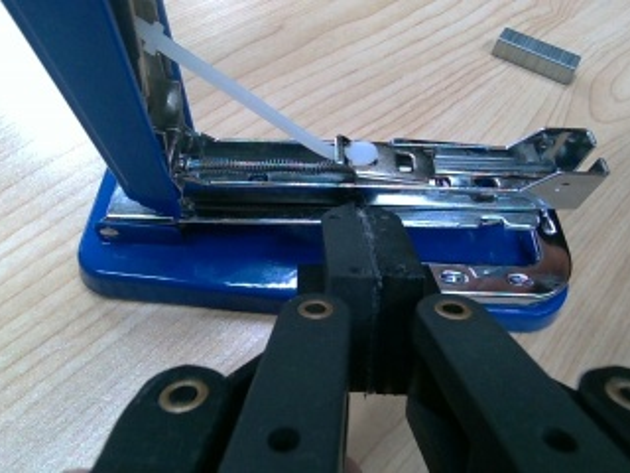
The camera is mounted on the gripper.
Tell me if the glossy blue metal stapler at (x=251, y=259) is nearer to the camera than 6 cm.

no

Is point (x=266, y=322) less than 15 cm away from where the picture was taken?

yes

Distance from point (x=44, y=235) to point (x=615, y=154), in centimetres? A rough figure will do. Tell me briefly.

20 cm

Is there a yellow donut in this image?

no

